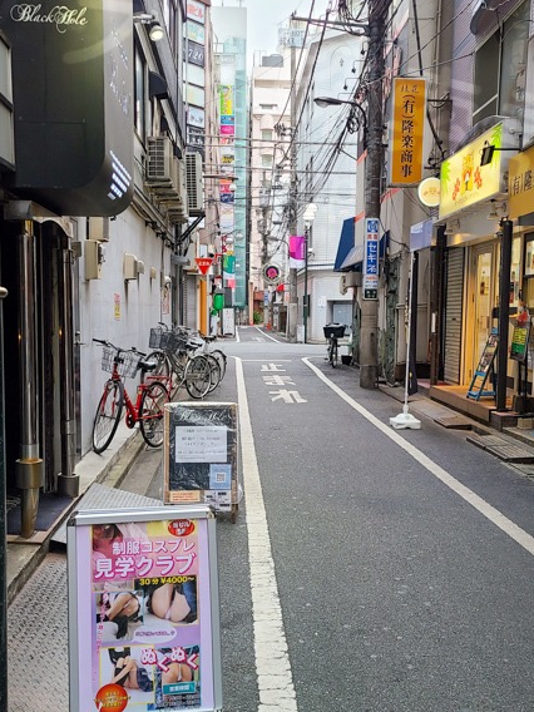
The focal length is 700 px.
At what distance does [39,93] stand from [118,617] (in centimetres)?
362

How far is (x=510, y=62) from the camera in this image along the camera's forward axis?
13035mm

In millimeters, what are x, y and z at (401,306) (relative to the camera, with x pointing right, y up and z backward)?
(3455, 1263, -18089)

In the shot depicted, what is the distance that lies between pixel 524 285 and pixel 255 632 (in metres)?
9.71

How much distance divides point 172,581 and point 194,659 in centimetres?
34

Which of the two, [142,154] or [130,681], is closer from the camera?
[130,681]

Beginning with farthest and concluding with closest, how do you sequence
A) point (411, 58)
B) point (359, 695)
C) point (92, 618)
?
point (411, 58)
point (359, 695)
point (92, 618)

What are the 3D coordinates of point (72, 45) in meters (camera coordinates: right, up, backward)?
(-1.33, 2.12, -4.88)

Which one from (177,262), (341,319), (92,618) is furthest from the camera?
(341,319)

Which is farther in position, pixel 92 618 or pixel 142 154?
pixel 142 154

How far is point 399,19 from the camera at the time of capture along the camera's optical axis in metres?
19.6

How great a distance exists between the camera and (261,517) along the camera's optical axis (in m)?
6.64

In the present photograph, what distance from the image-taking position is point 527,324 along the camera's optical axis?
455 inches

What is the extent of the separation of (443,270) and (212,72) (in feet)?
161

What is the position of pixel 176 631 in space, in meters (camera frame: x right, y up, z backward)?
(-0.36, -1.10, -2.77)

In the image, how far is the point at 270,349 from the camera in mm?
34260

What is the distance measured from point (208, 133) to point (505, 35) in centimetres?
3880

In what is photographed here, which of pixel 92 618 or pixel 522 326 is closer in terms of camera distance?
pixel 92 618

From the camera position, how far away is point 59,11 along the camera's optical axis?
16.0 feet

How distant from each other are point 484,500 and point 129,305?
7484 millimetres

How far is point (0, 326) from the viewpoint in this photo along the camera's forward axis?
2.80 meters

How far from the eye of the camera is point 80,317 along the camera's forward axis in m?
7.93

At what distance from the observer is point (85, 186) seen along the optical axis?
4842 mm
